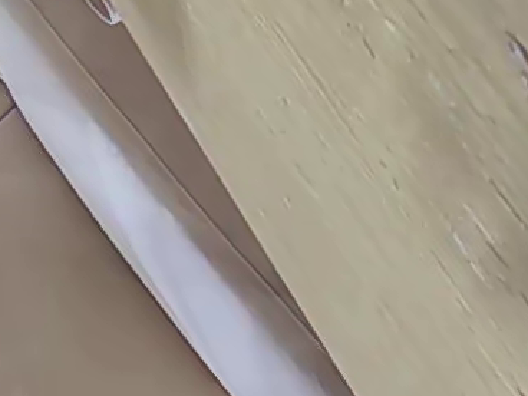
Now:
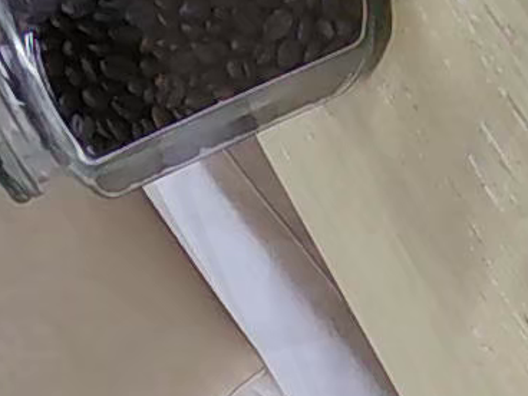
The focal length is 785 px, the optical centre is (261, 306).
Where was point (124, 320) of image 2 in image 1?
[106, 389]
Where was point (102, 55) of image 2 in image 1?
moved
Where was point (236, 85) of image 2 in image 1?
moved
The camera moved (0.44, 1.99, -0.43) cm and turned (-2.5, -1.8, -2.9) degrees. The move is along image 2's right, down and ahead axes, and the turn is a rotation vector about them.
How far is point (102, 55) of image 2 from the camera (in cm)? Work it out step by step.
In image 1: it moved, so can't triangulate
Estimated depth ≈ 24.1 cm
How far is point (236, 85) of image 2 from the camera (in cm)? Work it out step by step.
In image 1: it moved, so can't triangulate
Estimated depth ≈ 26.4 cm
